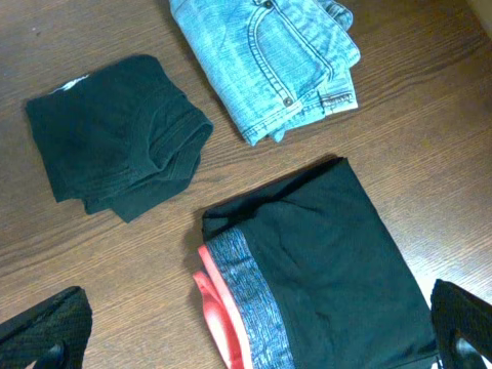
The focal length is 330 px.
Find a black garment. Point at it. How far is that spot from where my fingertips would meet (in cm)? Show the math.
Where the fingertips would meet: at (246, 305), depth ≈ 9.5 cm
Black garment: at (121, 131), depth ≈ 33.5 cm
Forward = object depth − fingertip depth = 33.5 − 9.5 = 24.0 cm
Right of the fingertips ≈ -12.7 cm
Down from the fingertips ≈ -8.7 cm
Distance = √(forward² + right² + down²) = √(24.0² + (-12.7)² + (-8.7)²) = 28.5 cm
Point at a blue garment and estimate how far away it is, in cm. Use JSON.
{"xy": [276, 50], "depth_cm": 35.0}
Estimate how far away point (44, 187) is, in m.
0.355
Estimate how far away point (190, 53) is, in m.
0.389
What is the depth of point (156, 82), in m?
0.353
